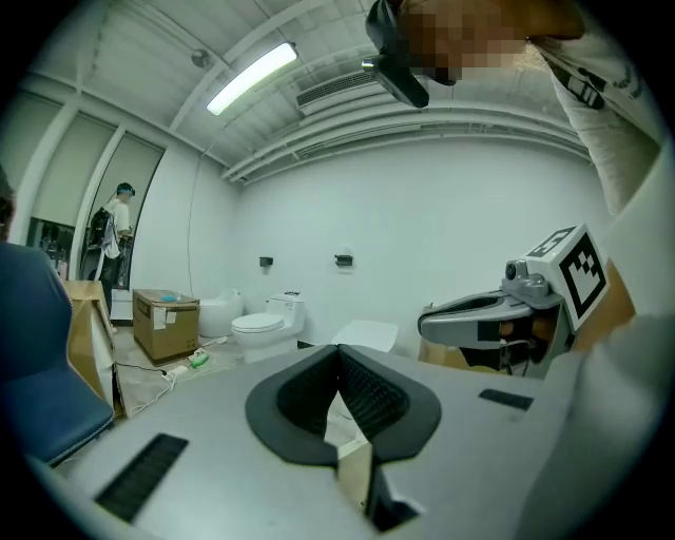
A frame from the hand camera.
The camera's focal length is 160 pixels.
Prompt: What is the distance between the camera and pixel [218, 147]? No need to be exact.
Response: 2.0 m

Prompt: What's the z-distance of pixel [259, 303] from the camera? No need to be exact.
Response: 2.2 m

Prompt: From this vantage point, how far off is pixel [415, 343]? No need to be exact.
Response: 1.4 m

Prompt: Say which is more distant from the camera: pixel [304, 159] or pixel [455, 226].
Response: pixel [304, 159]

Prompt: Distance of pixel [342, 263] relative to pixel [259, 303]? No need to be exact.
Response: 1.4 m

Prompt: In the actual world, pixel [218, 147] is how far from pixel [331, 223]? No need to be exact.
Response: 2.6 m

Prompt: Along the viewing direction, how far away is pixel [331, 223]? No need to be exact.
Response: 1.9 m

